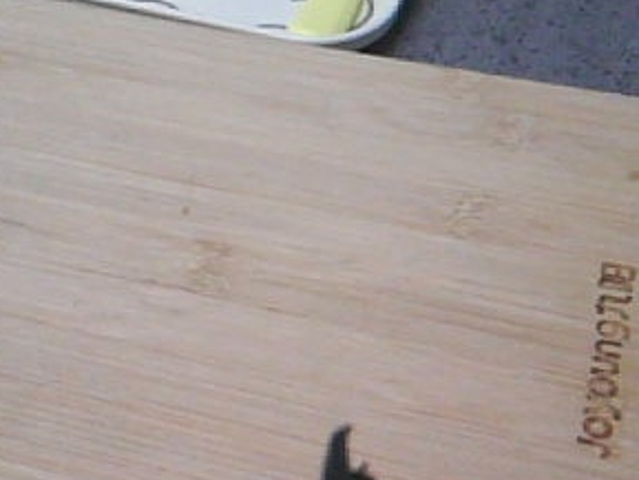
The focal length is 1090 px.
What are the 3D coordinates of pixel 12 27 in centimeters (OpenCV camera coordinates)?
(-11.7, -8.1, 41.5)

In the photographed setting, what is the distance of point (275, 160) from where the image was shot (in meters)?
0.363

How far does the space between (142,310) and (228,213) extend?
0.047 m

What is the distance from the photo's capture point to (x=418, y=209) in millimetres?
348

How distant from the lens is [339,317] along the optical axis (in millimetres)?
316

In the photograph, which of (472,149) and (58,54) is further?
(58,54)

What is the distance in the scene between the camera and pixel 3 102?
0.383 m

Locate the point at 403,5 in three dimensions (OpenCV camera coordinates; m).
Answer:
(0.035, -0.098, 0.459)

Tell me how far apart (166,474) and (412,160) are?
0.141 metres

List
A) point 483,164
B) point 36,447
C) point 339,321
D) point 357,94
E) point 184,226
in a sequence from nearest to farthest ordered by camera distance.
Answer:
point 36,447, point 339,321, point 184,226, point 483,164, point 357,94

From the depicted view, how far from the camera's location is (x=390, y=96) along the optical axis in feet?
1.273

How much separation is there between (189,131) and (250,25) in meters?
0.086

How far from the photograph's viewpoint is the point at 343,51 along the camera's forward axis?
406 mm

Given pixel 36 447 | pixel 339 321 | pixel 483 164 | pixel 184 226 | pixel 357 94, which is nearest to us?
pixel 36 447

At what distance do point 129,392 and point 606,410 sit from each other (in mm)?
129

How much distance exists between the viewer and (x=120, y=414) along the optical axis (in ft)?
0.955

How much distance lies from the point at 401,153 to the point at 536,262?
0.063m

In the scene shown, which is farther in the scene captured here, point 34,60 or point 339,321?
point 34,60

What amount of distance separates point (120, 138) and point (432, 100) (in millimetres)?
110

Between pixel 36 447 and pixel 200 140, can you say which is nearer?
pixel 36 447

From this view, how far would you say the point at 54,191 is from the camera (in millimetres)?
352

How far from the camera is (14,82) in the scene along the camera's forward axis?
391 mm

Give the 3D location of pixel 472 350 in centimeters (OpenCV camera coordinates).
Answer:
(4.3, 3.1, 30.8)
